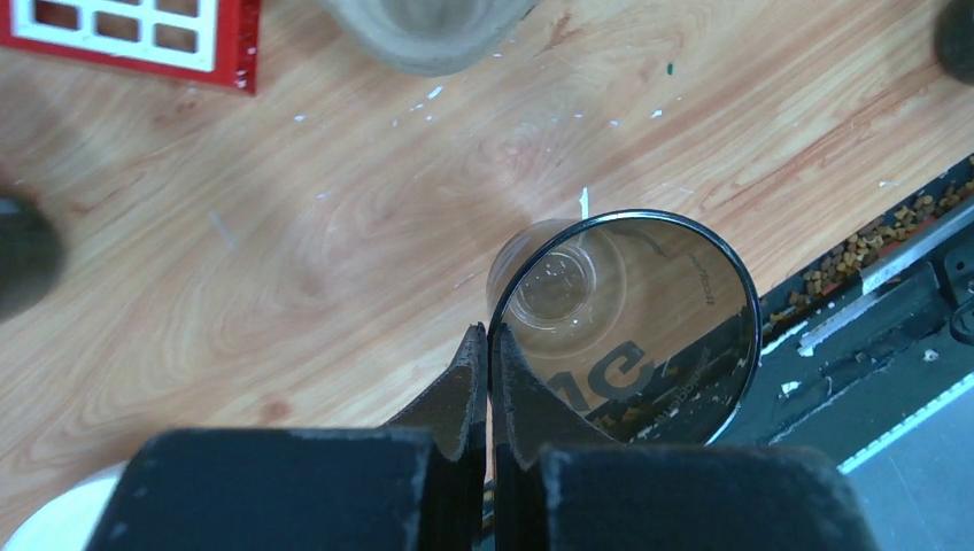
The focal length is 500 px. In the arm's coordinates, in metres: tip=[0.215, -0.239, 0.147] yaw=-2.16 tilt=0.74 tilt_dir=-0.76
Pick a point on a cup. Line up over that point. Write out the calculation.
Cup: at (624, 295)
Spot straight below the gripper: (454, 271)
Gap right in the image ~ 0.060 m
Gap up in the image ~ 0.003 m
Image right, in the arm's axes = (cos(yaw), sin(yaw)) = (cos(-2.16), sin(-2.16)) = (-0.556, -0.831)
Image up, in the arm's axes = (-sin(yaw), cos(yaw)) = (0.831, -0.556)
Move = gap right * image right + gap up * image up = 0.060 * (-0.556, -0.831) + 0.003 * (0.831, -0.556) = (-0.031, -0.052) m
Target = tip + move = (0.215, -0.239) + (-0.031, -0.052) = (0.184, -0.291) m
Distance to move = sqrt((-0.031)**2 + (-0.052)**2) = 0.061 m
Already lined up (within 0.02 m)? 0.061 >= 0.02, so no
